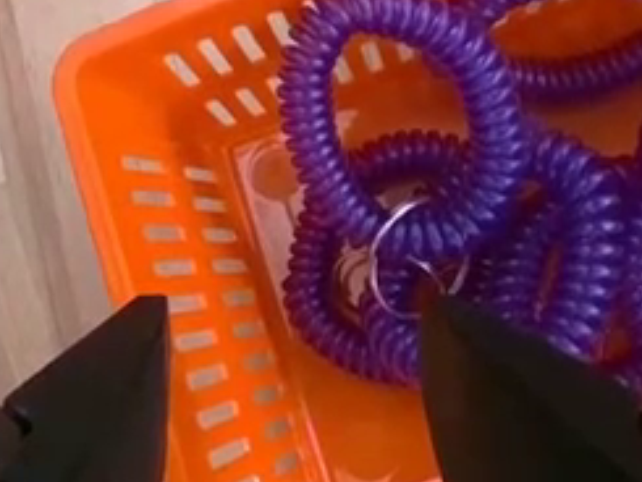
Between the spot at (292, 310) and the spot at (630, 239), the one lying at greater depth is the spot at (292, 310).
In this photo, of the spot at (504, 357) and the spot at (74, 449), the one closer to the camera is the spot at (74, 449).
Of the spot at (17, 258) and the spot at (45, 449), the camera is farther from the spot at (17, 258).
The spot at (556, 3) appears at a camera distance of 17.1 centimeters.
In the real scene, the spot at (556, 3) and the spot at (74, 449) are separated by 13.9 centimeters, point to point.
